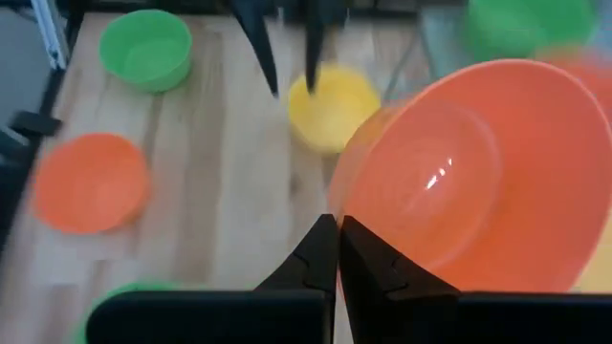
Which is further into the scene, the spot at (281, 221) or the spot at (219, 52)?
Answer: The spot at (219, 52).
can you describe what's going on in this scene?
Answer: a black gripper at the bottom is holding an orange bowl by its rim, above a light wooden table. more bowls in green, orange and yellow are spread around, and the background is pretty blurry. some dark pointed fingers, probably another gripper, reach in from the top.
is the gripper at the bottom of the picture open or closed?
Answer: closed on a bowl's rim
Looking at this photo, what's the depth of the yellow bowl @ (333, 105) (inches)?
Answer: Roughly 17.4 inches.
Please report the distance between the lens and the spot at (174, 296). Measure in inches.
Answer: Roughly 1.4 inches.
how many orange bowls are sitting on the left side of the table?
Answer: there's one orange bowl on the left side.
